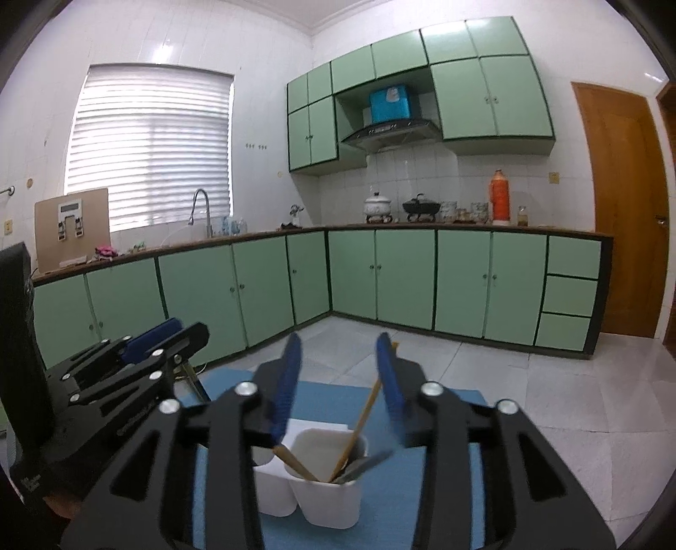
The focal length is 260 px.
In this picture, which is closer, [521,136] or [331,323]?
[521,136]

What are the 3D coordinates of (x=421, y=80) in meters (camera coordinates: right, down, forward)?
(0.638, -1.553, 1.536)

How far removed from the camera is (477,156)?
1.68 metres

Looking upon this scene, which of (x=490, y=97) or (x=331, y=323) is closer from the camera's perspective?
(x=490, y=97)

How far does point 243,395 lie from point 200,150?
2.20m

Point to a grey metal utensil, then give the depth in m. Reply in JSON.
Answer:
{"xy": [363, 463], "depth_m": 0.184}

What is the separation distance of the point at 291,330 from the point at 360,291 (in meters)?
0.61

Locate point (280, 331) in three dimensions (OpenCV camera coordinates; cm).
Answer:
(-43.8, 39.8, 184.4)

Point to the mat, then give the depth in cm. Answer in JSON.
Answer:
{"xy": [396, 491], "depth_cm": 23.9}

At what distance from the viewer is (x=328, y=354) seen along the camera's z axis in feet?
5.32

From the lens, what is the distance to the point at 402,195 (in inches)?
85.56

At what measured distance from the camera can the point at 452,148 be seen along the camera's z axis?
1.58m

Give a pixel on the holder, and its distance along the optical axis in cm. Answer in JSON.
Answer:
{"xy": [325, 490], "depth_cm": 16.4}

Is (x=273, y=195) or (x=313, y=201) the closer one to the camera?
(x=273, y=195)

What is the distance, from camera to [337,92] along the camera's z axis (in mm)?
1838

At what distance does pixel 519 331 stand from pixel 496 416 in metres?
1.66

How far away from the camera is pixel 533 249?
3.852ft

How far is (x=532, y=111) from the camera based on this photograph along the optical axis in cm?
100.7

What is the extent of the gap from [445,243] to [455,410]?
1.61m

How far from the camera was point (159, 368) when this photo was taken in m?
0.11
